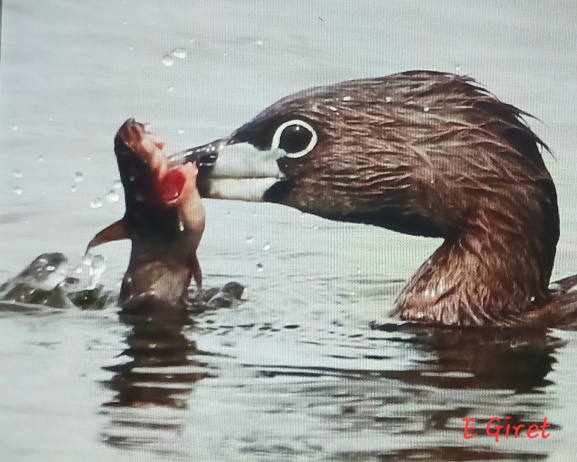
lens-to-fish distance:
19 cm
